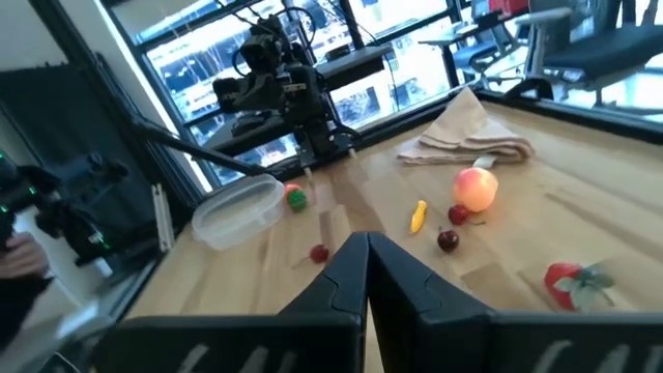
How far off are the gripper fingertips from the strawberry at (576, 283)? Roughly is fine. 21 centimeters
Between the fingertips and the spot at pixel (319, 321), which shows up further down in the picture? the spot at pixel (319, 321)
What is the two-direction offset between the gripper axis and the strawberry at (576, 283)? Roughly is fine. 16 centimeters to the right, 9 centimeters down
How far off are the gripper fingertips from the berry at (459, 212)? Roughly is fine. 30 centimeters
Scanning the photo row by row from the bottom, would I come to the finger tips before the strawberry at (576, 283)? no
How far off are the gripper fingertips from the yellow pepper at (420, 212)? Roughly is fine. 33 centimeters
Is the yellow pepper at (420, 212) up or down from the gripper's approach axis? down
